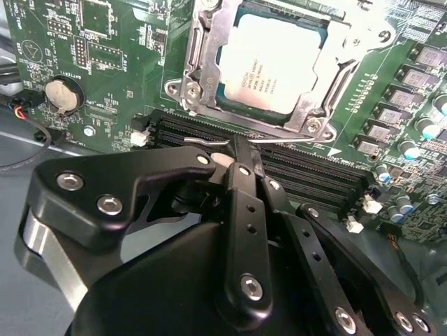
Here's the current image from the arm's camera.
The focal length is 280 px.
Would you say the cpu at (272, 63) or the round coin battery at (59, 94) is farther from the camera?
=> round coin battery
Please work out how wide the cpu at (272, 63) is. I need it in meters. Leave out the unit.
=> 0.048
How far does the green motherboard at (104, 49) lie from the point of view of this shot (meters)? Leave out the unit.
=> 0.154
